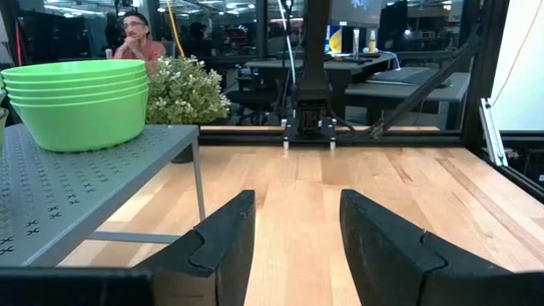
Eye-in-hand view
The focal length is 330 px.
> Report the depth value at the spot at pixel [343, 126].
80.9 cm
> Let me know the depth of the spot at pixel [131, 216].
48.5 cm
> What's the camera's distance to the spot at pixel [273, 253]?
39.2 cm
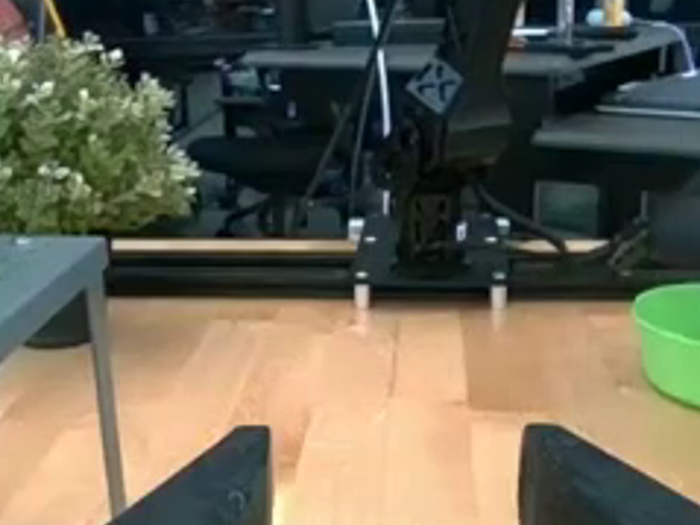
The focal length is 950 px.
> Report the depth value at the table at [221, 385].
61.6 cm
> Let me know the depth of the spot at pixel [490, 379].
61.8 cm
> What's the camera's distance to the spot at pixel [57, 83]?
61.4 cm
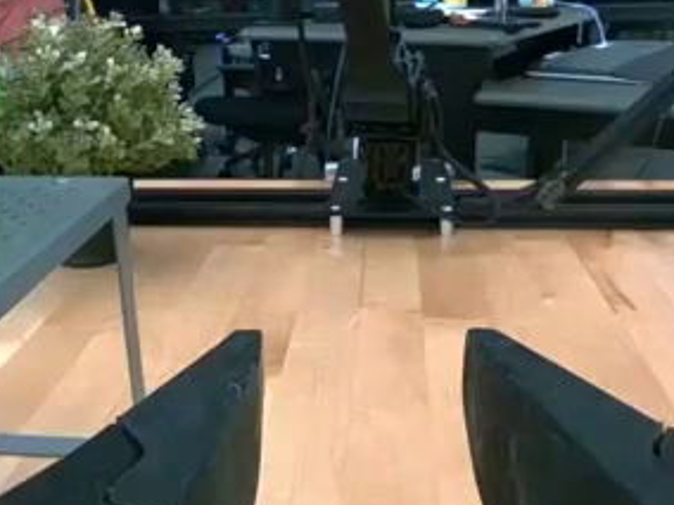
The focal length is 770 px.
> Report the depth value at the spot at pixel [91, 186].
36.0 cm
> Let me know the depth of the spot at pixel [444, 179].
77.2 cm
> What's the camera's distance to the spot at pixel [157, 193]?
83.1 cm
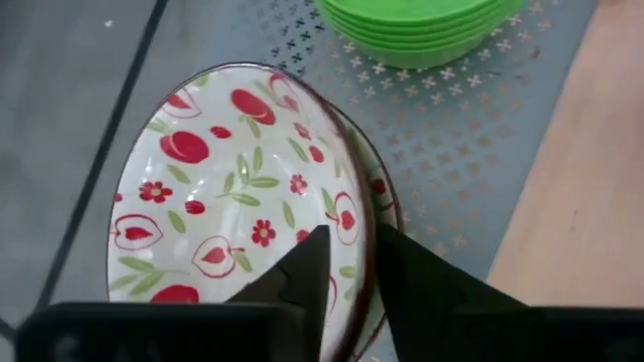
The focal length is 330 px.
> Report the depth value at the patterned bowl at [225, 216].
15.6 cm
> Let me know the depth of the grey shelf at [473, 151].
17.8 cm
> What's the camera's distance to the spot at pixel [94, 136]?
43.2 cm
